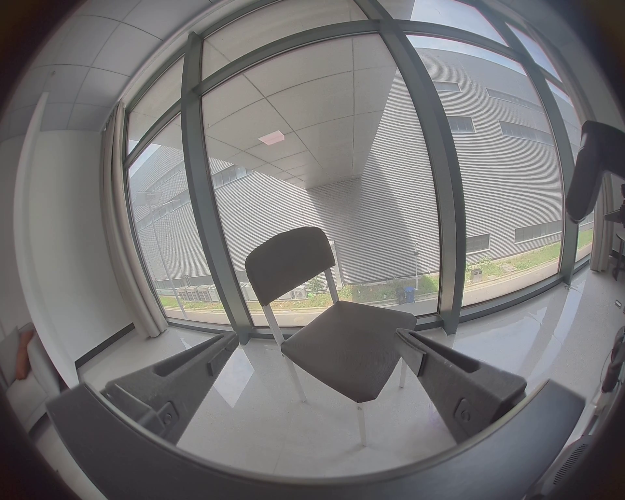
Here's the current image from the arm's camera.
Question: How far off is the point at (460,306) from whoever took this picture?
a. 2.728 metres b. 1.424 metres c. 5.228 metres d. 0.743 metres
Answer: d. 0.743 metres

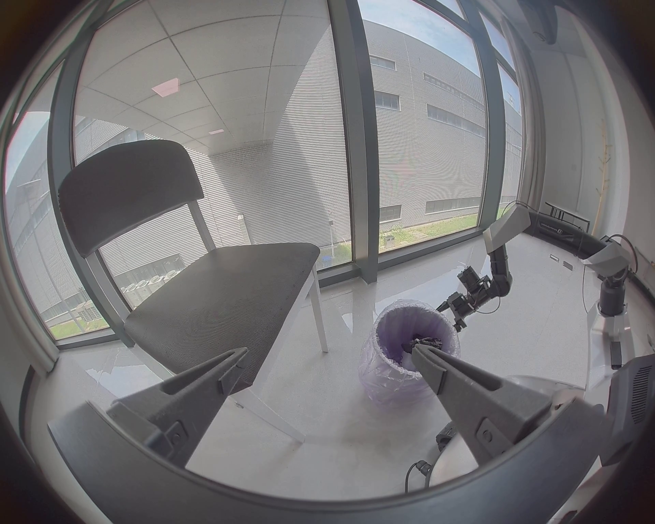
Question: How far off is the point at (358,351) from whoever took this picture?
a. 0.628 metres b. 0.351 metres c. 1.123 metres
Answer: a. 0.628 metres

